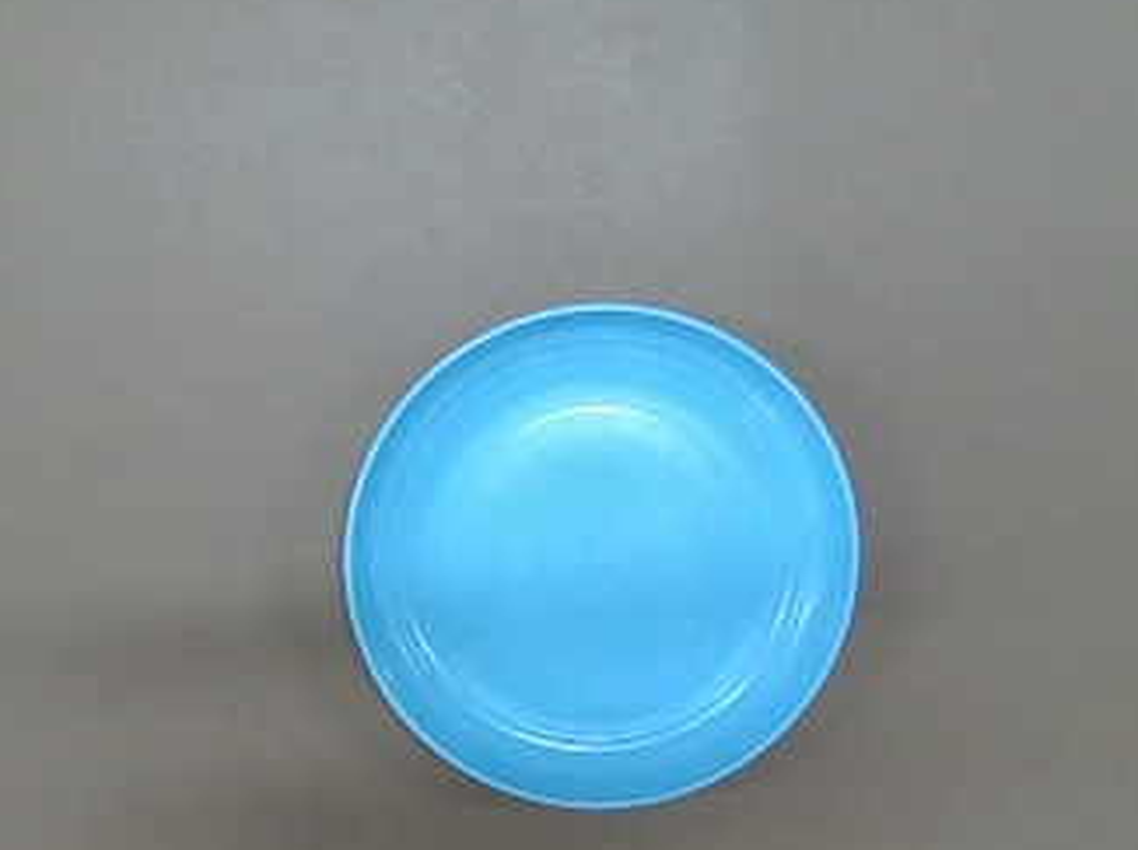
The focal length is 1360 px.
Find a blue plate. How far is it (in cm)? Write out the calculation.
Pixel: (600, 561)
Edge pixels: (422, 737), (784, 376)
Apparent span = sqrt((784 - 422)**2 + (737 - 376)**2) = 511 px
Physical span ~ 19.6 cm
Depth = focal length * physical span / apparent span = 1360 * 19.6 / 511 = 52.2 cm
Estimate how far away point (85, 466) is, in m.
0.539
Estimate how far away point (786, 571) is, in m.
0.533
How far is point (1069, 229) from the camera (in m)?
0.519
